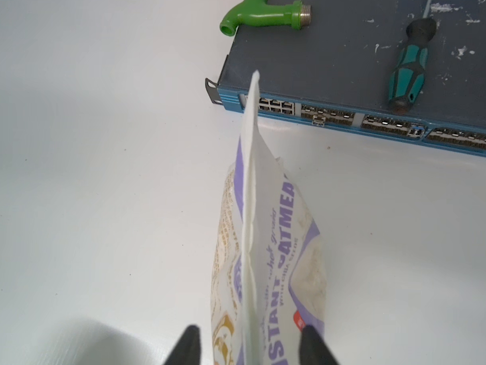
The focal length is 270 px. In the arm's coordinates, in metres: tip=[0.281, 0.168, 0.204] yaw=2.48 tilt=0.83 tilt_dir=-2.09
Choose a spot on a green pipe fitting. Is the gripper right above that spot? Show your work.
Green pipe fitting: at (253, 13)
Spot straight below the gripper: (250, 339)
Error right in the image ≈ -0.018 m
Error up in the image ≈ 0.298 m
Image right, in the arm's axes = (cos(yaw), sin(yaw)) = (cos(2.48), sin(2.48)) = (-0.789, 0.614)
Image up, in the arm's axes = (-sin(yaw), cos(yaw)) = (-0.614, -0.789)
Move = error right · image right + error up · image up = -0.018 · (-0.789, 0.614) + 0.298 · (-0.614, -0.789) = (-0.169, -0.246) m
New position = tip + move = (0.281, 0.168) + (-0.169, -0.246) = (0.112, -0.078) m
Length of the move = √((-0.169)² + (-0.246)²) = 0.298 m
Lined up (within 0.02 m)? 0.298 ≥ 0.02, so no
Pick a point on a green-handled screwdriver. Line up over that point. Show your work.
Green-handled screwdriver: at (407, 78)
Spot straight below the gripper: (250, 339)
Error right in the image ≈ 0.127 m
Error up in the image ≈ 0.187 m
Image right, in the arm's axes = (cos(yaw), sin(yaw)) = (cos(2.48), sin(2.48)) = (-0.789, 0.614)
Image up, in the arm's axes = (-sin(yaw), cos(yaw)) = (-0.614, -0.789)
Move = error right · image right + error up · image up = 0.127 · (-0.789, 0.614) + 0.187 · (-0.614, -0.789) = (-0.215, -0.070) m
New position = tip + move = (0.281, 0.168) + (-0.215, -0.070) = (0.066, 0.098) m
Length of the move = √((-0.215)² + (-0.070)²) = 0.226 m
Lined up already (within 0.02 m)? 0.226 ≥ 0.02, so no
